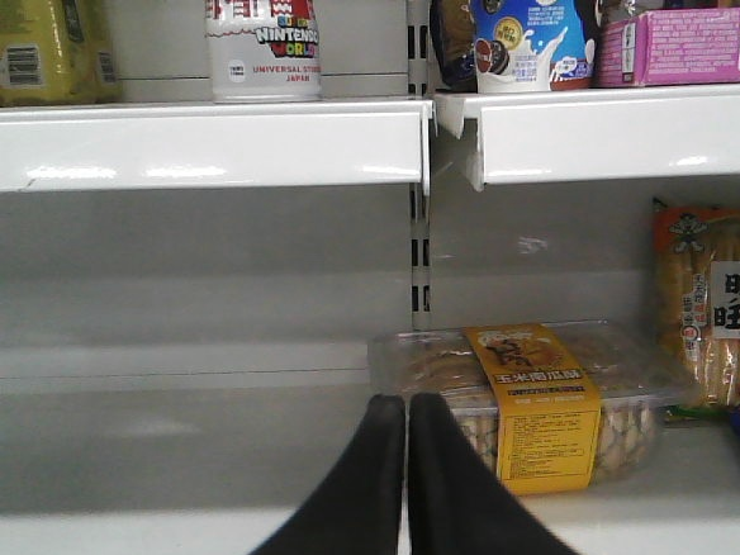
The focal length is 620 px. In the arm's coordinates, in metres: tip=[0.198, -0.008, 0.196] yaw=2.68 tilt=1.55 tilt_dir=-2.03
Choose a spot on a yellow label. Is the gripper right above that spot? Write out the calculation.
Yellow label: at (532, 406)
Going straight down, the gripper lands: below the image
Offset right in the image: about 0.086 m
Offset up in the image: about 0.269 m
Image right, in the arm's axes = (cos(yaw), sin(yaw)) = (cos(2.68), sin(2.68)) = (-0.895, 0.445)
Image up, in the arm's axes = (-sin(yaw), cos(yaw)) = (-0.445, -0.895)
Move = offset right * image right + offset up * image up = 0.086 * (-0.895, 0.445) + 0.269 * (-0.445, -0.895) = (-0.197, -0.202) m
Target = tip + move = (0.198, -0.008) + (-0.197, -0.202) = (0.001, -0.210) m
Length of the move = sqrt((-0.197)^2 + (-0.202)^2) = 0.282 m
Lined up (within 0.02 m)? 0.282 >= 0.02, so no
